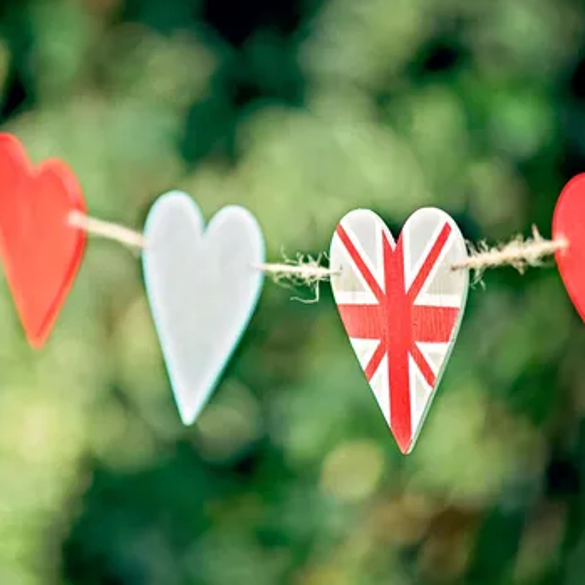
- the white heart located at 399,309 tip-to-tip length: 9 centimeters
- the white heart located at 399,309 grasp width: 5 centimeters
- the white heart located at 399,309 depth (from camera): 58 centimeters
